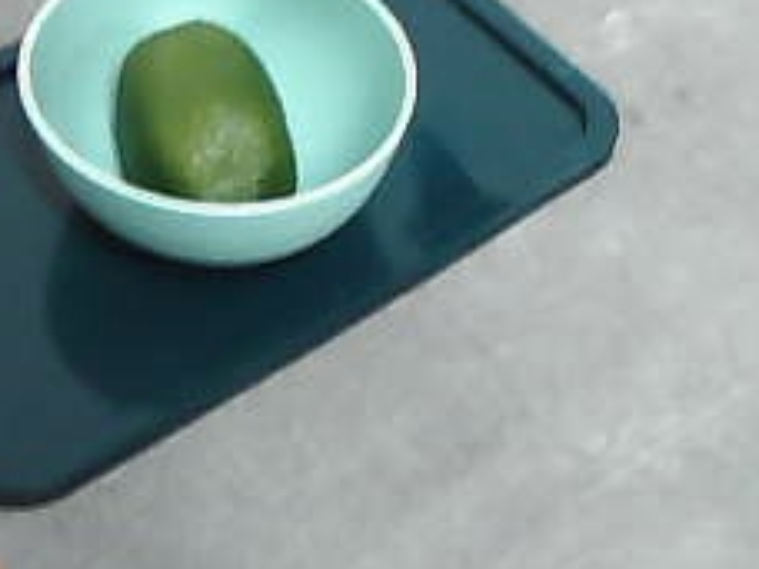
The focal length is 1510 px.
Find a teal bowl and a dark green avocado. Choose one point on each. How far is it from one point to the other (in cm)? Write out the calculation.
Teal bowl: at (367, 88), depth ≈ 50.0 cm
Dark green avocado: at (211, 108), depth ≈ 46.8 cm
Gap across the image ≈ 4.7 cm
Depth gap = 50.0 − 46.8 = 3.2 cm
Total distance = √(gap across the image² + depth gap²) = √(4.7² + 3.2²) = 5.7 cm
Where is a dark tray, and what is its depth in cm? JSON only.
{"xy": [474, 151], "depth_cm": 54.0}
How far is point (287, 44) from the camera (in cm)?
51.6
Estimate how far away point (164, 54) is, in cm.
48.1
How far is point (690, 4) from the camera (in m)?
0.609
